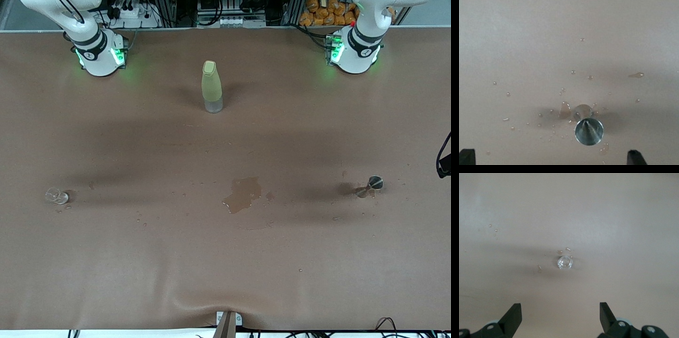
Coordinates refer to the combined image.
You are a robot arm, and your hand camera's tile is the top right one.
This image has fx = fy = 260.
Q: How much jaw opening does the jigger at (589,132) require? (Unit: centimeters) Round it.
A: 5
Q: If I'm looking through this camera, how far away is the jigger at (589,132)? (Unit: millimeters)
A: 430
